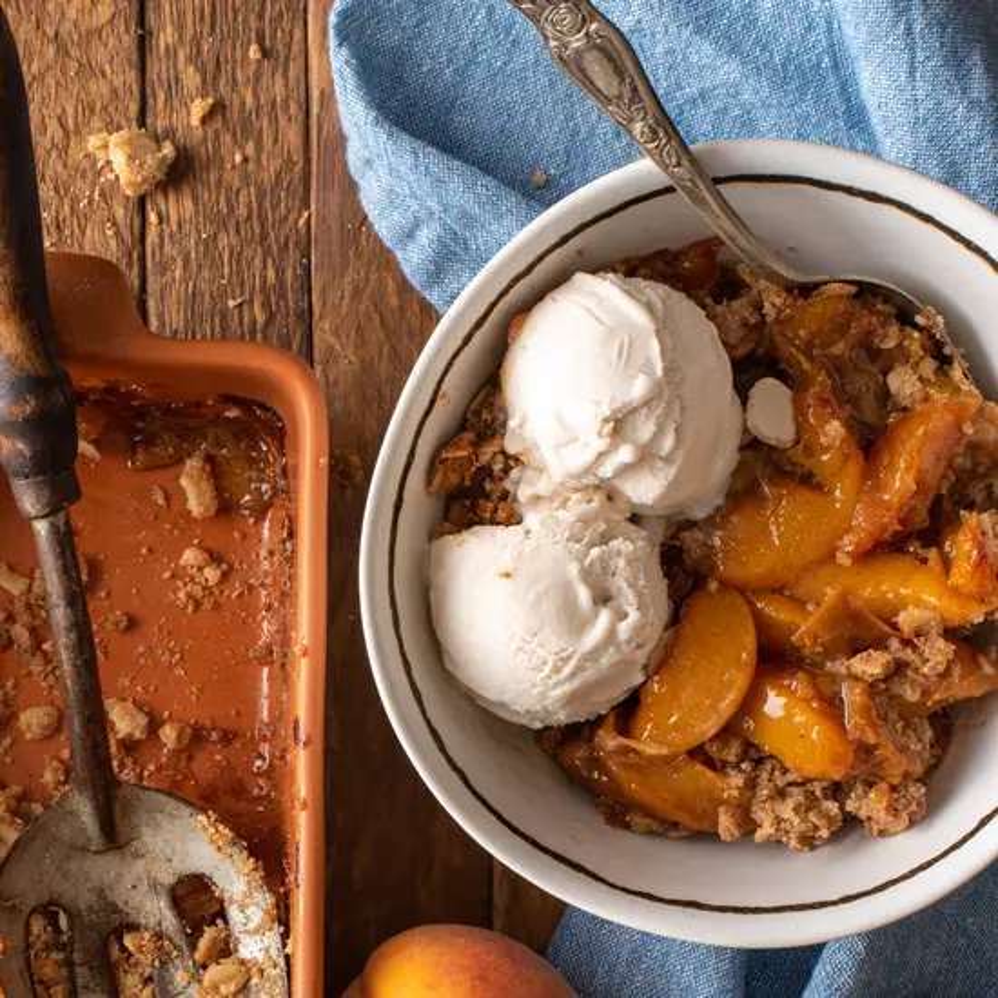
1. How much is the width of the peach slice seen at (793, 505)?
Probably around 2.0 centimeters.
2. Is the vanilla ice cream scoop seen at (625, 394)'s width bigger than 3.7 centimeters?
Yes
3. What does the baked crumb topping seen at (135, 158) measure across?
roughly 1.5 centimeters
4. Which has the larger distance to the camera, the peach slice seen at (793, 505) or the baked crumb topping seen at (135, 158)?
The baked crumb topping, by depth.
5. Estimate the camera's range to the vanilla ice cream scoop seen at (625, 394).
Depth: 44.0 centimeters.
